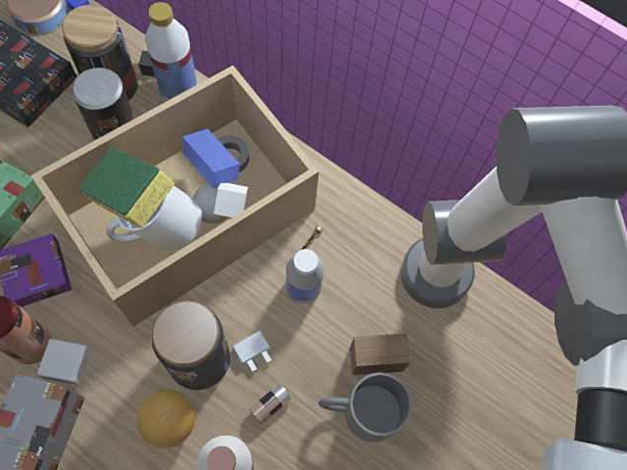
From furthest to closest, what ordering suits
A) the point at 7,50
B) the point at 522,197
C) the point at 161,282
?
the point at 7,50, the point at 161,282, the point at 522,197

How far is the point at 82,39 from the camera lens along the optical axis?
90.8 cm

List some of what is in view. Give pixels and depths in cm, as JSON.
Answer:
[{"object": "can", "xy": [9, 329], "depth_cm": 76.8}, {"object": "box", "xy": [32, 270], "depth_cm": 90.2}, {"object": "block", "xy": [230, 200], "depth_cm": 88.3}, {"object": "bottle", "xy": [169, 52], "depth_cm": 93.0}]

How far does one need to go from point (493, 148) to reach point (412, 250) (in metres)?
0.51

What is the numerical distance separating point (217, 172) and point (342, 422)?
1.191ft

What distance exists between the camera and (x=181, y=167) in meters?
1.00

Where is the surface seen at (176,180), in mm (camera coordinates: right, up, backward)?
(-199, 79, -991)

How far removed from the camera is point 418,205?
1724mm

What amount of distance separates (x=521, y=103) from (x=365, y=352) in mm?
600

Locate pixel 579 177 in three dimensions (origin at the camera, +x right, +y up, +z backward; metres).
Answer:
(0.198, 0.043, -0.494)

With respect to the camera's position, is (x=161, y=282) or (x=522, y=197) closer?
(x=522, y=197)

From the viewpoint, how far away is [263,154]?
101.5 centimetres

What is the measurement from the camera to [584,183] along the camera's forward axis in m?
0.50

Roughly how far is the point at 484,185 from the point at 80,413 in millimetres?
578

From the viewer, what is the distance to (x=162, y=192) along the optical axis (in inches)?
32.52

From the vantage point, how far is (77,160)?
2.864ft

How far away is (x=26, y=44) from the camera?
1.02 metres
